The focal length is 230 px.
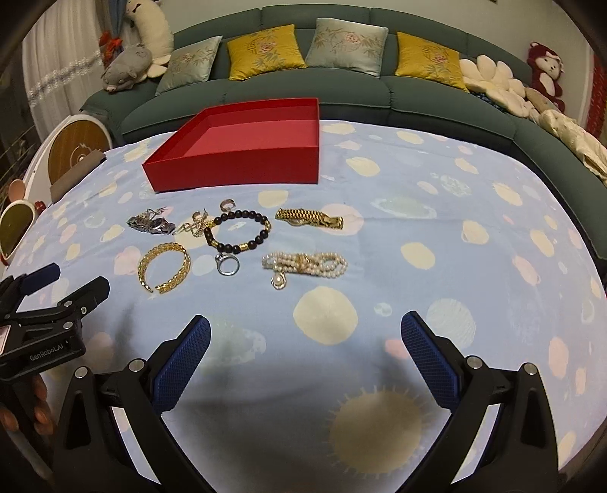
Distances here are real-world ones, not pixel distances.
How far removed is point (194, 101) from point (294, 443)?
119.7cm

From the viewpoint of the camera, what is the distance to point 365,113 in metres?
0.816

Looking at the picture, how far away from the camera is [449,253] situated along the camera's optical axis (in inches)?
7.68

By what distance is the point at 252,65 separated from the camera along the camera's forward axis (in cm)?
95.2

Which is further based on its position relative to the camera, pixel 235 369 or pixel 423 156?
pixel 423 156

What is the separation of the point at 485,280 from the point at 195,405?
0.263 metres

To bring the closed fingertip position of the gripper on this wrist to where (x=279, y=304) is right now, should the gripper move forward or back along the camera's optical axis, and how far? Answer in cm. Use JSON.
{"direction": "forward", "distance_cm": 4.3}

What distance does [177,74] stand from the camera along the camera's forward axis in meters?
0.980

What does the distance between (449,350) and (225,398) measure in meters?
0.136

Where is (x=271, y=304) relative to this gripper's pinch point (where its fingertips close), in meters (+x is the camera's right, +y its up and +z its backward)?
(-0.025, -0.008, -0.044)

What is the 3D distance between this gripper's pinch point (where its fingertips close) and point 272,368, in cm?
5.2

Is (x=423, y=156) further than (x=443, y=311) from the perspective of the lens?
Yes

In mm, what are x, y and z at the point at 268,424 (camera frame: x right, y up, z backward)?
(-22, -112, -114)

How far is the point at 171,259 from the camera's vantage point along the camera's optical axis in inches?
8.09

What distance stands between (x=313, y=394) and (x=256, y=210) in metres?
0.186

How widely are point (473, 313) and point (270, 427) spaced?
178 millimetres

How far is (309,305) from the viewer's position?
171 mm

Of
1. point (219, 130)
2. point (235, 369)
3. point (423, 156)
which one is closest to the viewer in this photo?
point (235, 369)

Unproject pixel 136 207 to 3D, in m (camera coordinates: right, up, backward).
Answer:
(-0.241, 0.055, -0.270)

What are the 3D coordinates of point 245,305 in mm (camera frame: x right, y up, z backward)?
(-45, -46, -172)

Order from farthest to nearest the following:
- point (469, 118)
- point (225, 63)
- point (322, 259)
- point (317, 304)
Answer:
point (225, 63), point (469, 118), point (322, 259), point (317, 304)

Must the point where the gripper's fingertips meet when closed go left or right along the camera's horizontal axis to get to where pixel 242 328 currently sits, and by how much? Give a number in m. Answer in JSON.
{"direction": "left", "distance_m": 0.046}

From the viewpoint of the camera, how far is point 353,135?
365 millimetres

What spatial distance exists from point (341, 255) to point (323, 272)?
0.022 meters

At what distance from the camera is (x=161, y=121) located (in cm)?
87.2

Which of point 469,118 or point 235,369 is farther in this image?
point 469,118

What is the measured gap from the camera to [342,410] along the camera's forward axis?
119 mm
